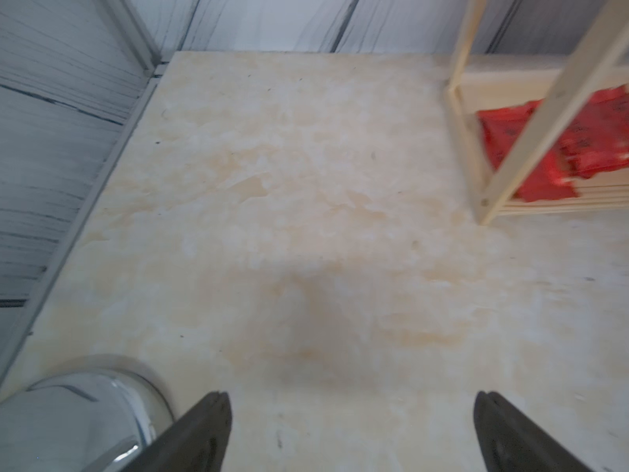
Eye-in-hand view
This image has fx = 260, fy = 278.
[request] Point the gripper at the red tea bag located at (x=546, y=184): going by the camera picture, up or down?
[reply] Up.
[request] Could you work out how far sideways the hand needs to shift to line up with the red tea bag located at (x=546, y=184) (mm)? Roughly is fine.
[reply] Right: 170mm.
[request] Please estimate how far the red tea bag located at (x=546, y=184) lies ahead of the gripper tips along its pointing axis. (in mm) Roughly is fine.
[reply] Roughly 160mm.
